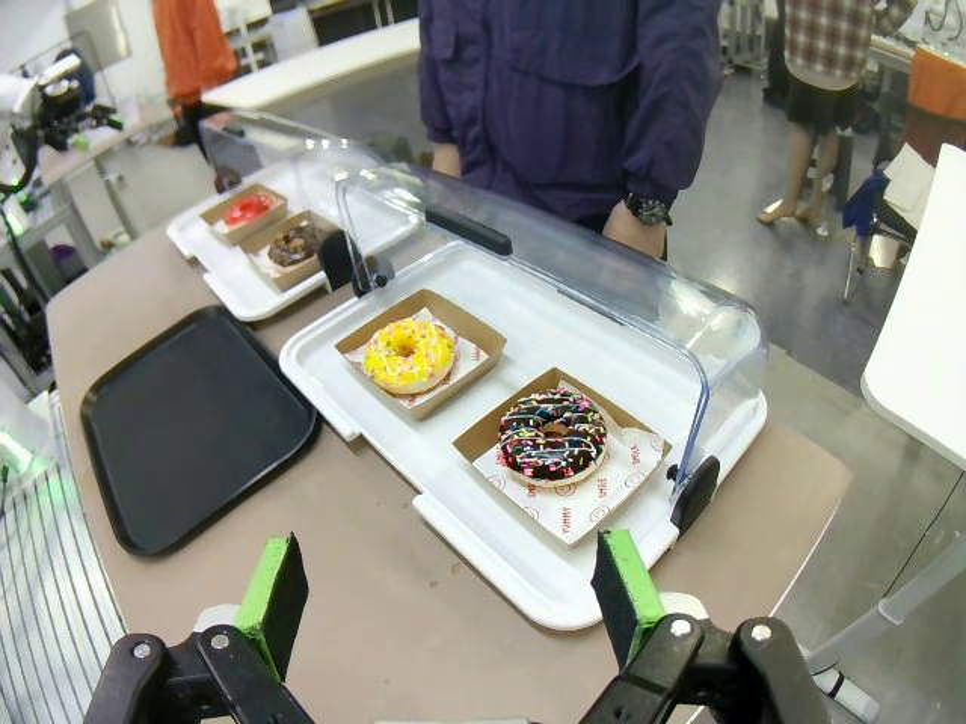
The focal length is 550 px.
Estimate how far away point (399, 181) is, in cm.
51.1
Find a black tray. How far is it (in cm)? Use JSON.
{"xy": [196, 418], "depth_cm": 57.4}
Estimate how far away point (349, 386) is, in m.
0.571
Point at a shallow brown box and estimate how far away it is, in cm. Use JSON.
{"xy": [471, 328], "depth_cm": 58.9}
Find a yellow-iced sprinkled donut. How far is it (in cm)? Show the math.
Pixel: (411, 355)
Edge pixels: (366, 356), (453, 356)
Size in pixels = 453 - 366 = 87 px
Physical size ≈ 9.2 cm
Depth = focal length × physical size / size in pixels = 550 × 9.2 / 87 = 58.2 cm
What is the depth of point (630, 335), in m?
0.568
